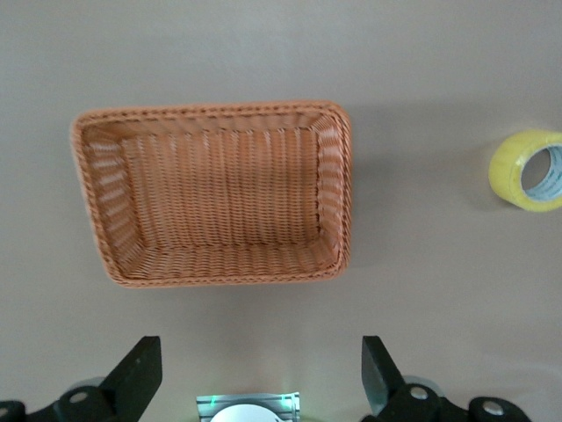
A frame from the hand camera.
- Which way must the tape move to reach the brown basket at (217, 193), left or right?
= left
- Does the brown basket at (217, 193) stay within the width that fits between gripper fingers opened to 16 cm? Return a boolean.
= false
